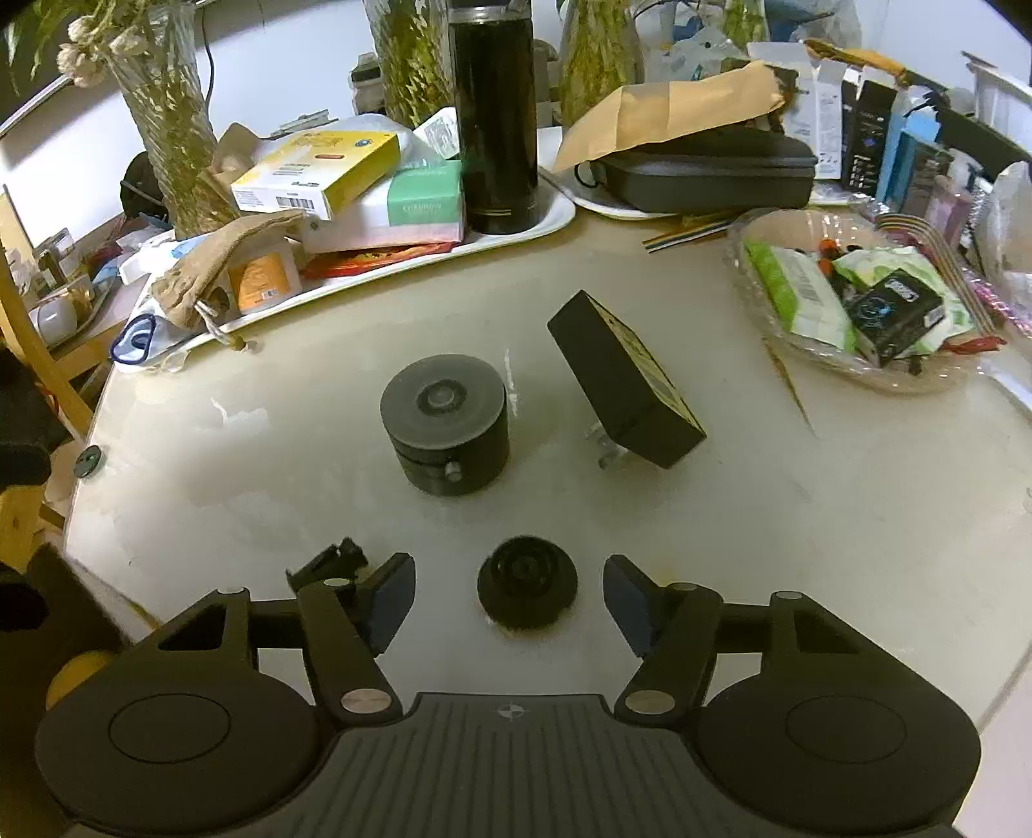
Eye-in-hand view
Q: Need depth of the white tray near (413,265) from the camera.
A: Estimated at 0.339 meters.
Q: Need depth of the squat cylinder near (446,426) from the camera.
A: Estimated at 0.211 meters.
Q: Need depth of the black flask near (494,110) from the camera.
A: Estimated at 0.304 meters.
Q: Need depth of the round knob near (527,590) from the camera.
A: Estimated at 0.183 meters.
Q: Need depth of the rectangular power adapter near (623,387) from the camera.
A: Estimated at 0.202 meters.
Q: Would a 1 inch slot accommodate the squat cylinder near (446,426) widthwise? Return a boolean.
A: false
